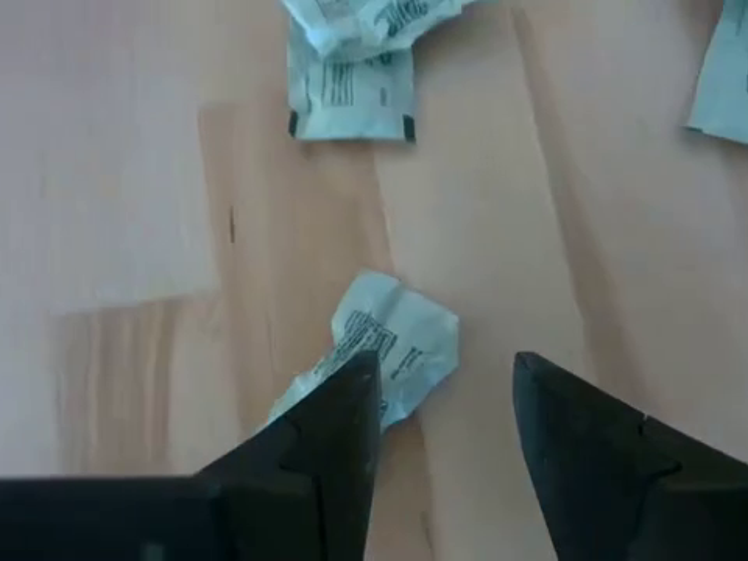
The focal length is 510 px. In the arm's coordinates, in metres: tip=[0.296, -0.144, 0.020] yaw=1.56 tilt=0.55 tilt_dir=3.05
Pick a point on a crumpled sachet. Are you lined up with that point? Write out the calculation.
Crumpled sachet: pixel (413, 338)
Going straight down, the gripper lands at: (445, 374)
Offset right in the picture ≈ -0.007 m
Offset up in the picture ≈ 0.008 m
Picture right, in the arm's axes = (cos(yaw), sin(yaw)) = (cos(1.56), sin(1.56)) = (0.011, 1.000)
Picture up, in the arm's axes = (-sin(yaw), cos(yaw)) = (-1.000, 0.011)
Move = offset right × picture right + offset up × picture up = -0.007 × (0.011, 1.000) + 0.008 × (-1.000, 0.011) = (-0.008, -0.007) m
Goal = tip + move = (0.296, -0.144) + (-0.008, -0.007) = (0.288, -0.151) m
Distance to move = √((-0.008)² + (-0.007)²) = 0.011 m
Lined up (within 0.02 m)? 0.011 < 0.02, so yes
